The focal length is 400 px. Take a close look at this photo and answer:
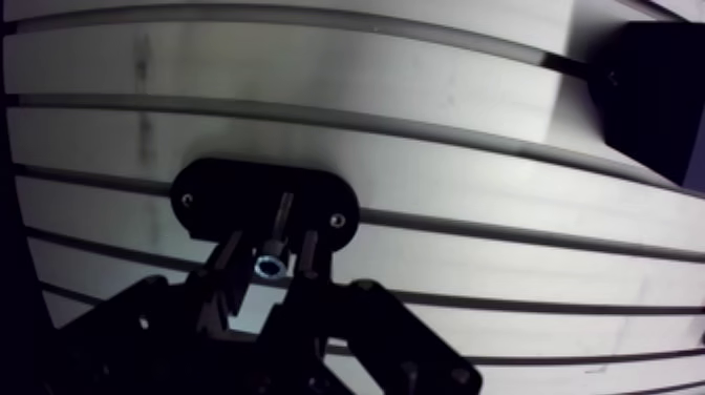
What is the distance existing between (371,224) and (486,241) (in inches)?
2.64

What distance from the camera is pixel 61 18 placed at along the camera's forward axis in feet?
0.593

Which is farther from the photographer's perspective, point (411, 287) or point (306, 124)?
point (411, 287)

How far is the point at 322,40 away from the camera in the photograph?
183 mm

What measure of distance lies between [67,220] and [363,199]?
7.98 inches

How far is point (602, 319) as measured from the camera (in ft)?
0.799

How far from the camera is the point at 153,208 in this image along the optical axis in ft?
0.728

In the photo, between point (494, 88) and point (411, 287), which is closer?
point (494, 88)

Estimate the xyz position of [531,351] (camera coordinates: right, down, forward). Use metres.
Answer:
(0.131, 0.103, 0.254)

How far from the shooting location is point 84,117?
200 mm

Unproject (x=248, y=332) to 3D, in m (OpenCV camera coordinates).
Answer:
(-0.068, 0.084, 0.258)

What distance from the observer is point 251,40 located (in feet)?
0.601

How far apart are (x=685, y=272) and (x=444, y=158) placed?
0.225m

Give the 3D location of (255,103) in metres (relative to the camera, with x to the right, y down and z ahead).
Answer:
(-0.048, -0.055, 0.201)

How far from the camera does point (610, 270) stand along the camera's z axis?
8.95 inches

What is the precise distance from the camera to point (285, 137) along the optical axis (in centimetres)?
20.3

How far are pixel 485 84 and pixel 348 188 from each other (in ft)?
0.289

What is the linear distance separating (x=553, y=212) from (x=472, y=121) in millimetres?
75

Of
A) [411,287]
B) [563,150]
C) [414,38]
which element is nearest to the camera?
[414,38]

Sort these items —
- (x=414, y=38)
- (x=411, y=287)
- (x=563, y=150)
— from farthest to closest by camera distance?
(x=411, y=287)
(x=563, y=150)
(x=414, y=38)

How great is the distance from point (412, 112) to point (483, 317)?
0.456 feet

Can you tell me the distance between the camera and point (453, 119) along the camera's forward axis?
0.639 feet

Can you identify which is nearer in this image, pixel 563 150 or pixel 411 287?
pixel 563 150
